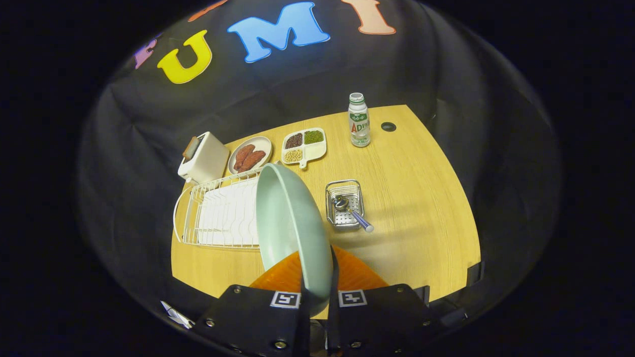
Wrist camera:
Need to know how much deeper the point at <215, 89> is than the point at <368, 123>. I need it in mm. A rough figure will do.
Around 87 mm, I think.
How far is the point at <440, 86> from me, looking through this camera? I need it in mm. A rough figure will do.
The camera is 495 mm from the point at <440, 86>.
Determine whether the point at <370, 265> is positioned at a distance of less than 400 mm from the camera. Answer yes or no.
Yes
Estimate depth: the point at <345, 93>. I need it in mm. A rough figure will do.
Looks like 637 mm.
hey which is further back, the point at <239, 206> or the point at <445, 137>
The point at <445, 137> sits farther back.
